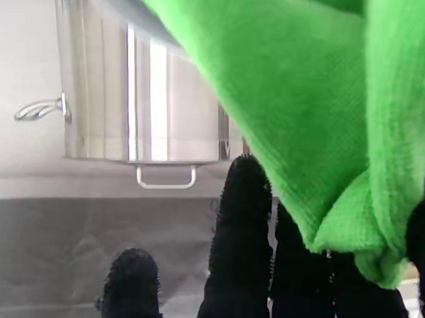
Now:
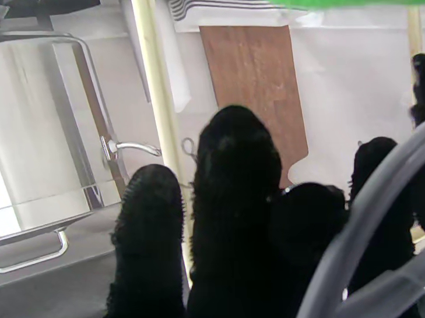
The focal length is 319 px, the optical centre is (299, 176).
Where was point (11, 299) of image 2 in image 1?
[146, 209]
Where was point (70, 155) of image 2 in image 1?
[216, 112]
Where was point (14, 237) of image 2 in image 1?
[161, 164]
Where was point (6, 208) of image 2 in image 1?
[162, 139]
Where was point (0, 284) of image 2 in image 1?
[141, 196]
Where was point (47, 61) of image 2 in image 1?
hidden
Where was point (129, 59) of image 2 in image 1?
hidden
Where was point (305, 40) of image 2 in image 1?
out of view
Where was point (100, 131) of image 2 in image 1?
hidden
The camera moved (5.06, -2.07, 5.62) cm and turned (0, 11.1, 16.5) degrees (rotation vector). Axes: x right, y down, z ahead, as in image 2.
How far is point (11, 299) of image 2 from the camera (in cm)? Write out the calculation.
In image 1: (146, 209)
Lens distortion: too large to triangulate
Estimated depth ≈ 38.8 cm
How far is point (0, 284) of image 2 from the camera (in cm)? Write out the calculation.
In image 1: (141, 196)
Lens distortion: too large to triangulate
Estimated depth ≈ 38.3 cm
